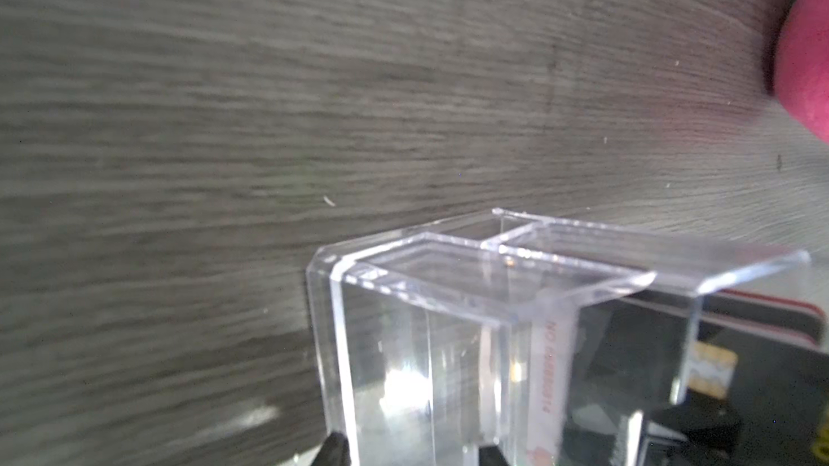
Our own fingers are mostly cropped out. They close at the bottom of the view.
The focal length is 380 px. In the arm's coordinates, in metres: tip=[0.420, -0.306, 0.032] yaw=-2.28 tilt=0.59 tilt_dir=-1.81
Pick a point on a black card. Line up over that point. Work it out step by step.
Black card: pixel (811, 410)
Spot straight below the gripper: (371, 429)
Error right in the picture ≈ 0.055 m
Error up in the picture ≈ 0.027 m
Picture right, in the arm's axes = (cos(yaw), sin(yaw)) = (cos(-2.28), sin(-2.28)) = (-0.651, -0.759)
Picture up, in the arm's axes = (-sin(yaw), cos(yaw)) = (0.759, -0.651)
Move = error right × picture right + error up × picture up = 0.055 × (-0.651, -0.759) + 0.027 × (0.759, -0.651) = (-0.015, -0.059) m
Target = tip + move = (0.420, -0.306) + (-0.015, -0.059) = (0.405, -0.365) m
Length of the move = √((-0.015)² + (-0.059)²) = 0.061 m
Lined up before the move (within 0.02 m)? 0.061 ≥ 0.02, so no
